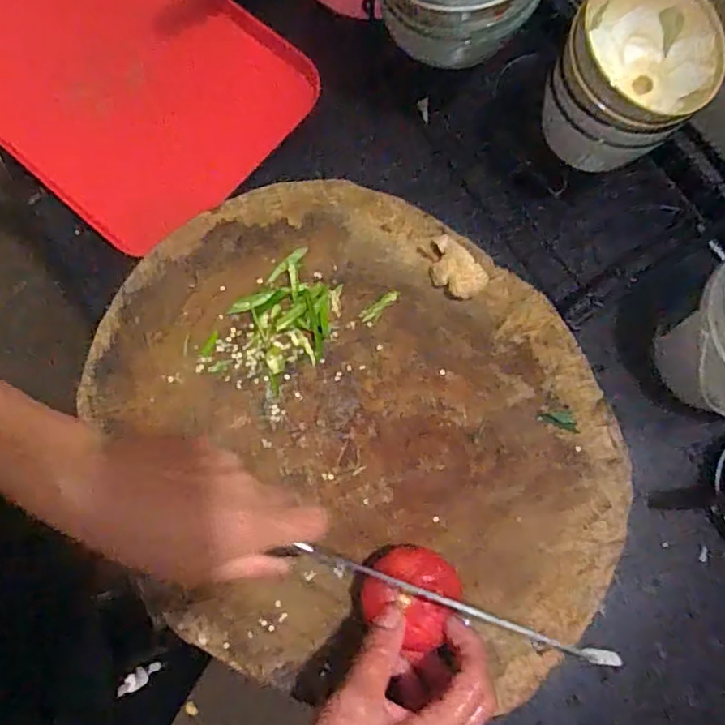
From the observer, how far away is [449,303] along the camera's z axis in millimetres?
466

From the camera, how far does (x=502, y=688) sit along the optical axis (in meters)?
0.403

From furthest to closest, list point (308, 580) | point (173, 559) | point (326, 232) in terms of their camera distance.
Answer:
point (326, 232) → point (308, 580) → point (173, 559)

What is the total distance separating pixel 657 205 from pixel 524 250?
0.114 m

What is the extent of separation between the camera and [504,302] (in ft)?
1.527

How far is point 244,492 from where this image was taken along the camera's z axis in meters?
0.316

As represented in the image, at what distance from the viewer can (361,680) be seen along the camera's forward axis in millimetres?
332

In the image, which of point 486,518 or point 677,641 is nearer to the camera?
point 486,518

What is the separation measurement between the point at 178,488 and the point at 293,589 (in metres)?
0.156

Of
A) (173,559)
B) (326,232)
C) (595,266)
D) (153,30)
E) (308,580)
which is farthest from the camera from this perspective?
(153,30)

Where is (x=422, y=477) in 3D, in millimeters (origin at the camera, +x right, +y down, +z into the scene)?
(45, 86, 437)

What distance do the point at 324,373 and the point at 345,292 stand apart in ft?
0.221

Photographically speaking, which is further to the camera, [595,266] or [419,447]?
[595,266]

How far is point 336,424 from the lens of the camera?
1.461ft

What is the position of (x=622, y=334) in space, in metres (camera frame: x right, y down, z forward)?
(0.237, -0.025, 0.537)

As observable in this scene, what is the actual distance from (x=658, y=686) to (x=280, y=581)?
318 millimetres

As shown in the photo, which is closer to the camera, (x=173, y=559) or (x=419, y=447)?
(x=173, y=559)

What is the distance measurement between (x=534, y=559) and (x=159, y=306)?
13.63 inches

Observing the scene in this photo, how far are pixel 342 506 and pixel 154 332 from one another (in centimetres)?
20.1

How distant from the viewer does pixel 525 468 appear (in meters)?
0.438

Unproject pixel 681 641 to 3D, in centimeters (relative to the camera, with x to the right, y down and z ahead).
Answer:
(26.0, 22.8, 47.8)

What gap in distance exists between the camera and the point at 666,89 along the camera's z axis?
44.9cm

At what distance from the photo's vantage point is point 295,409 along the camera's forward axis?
1.470 feet
